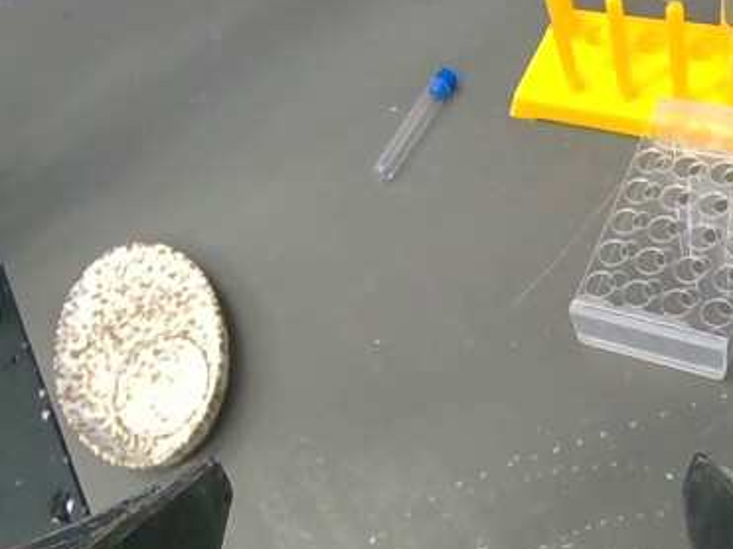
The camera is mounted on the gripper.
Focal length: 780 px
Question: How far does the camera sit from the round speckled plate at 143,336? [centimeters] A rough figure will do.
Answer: Roughly 48 cm.

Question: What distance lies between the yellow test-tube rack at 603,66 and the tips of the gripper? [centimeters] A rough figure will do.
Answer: Around 37 cm, I'd say.

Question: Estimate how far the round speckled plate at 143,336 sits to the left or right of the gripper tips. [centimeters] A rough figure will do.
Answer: It's 20 cm to the left.

